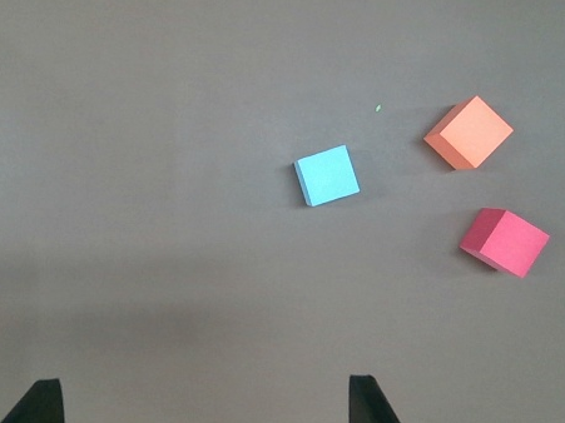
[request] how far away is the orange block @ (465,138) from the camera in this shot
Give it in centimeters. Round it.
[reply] Roughly 57 cm.
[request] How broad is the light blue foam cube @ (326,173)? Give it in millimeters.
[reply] Roughly 63 mm.
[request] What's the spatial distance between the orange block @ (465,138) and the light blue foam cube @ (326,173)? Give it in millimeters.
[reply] Roughly 168 mm.
